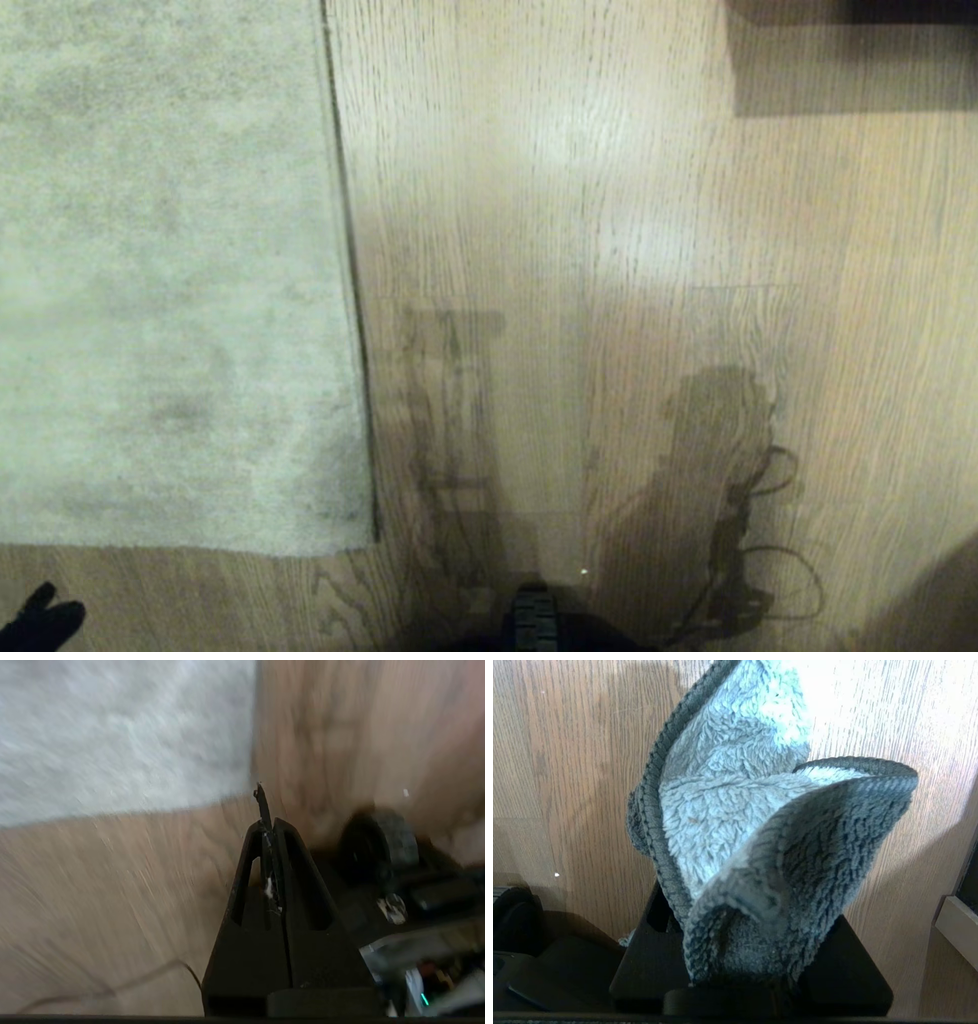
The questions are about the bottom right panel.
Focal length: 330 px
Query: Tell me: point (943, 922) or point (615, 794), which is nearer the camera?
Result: point (615, 794)
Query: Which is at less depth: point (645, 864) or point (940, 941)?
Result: point (645, 864)
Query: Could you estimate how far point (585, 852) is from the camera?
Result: 0.504 m
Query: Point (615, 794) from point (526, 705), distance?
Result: 0.164 m
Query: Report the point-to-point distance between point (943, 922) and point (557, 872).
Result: 0.704 m
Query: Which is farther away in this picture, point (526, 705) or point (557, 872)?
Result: point (557, 872)
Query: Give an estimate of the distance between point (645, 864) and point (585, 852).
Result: 0.099 m
